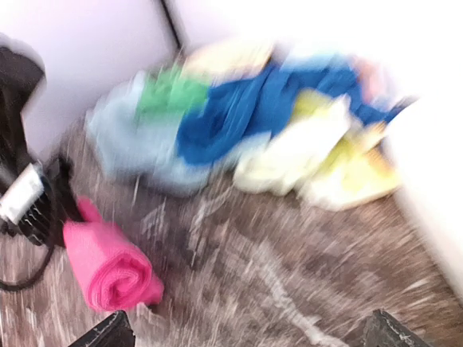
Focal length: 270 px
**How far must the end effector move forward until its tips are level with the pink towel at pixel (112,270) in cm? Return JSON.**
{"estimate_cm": 8.8}

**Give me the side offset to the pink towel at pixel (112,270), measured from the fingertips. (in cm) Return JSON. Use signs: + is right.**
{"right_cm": -11.0}

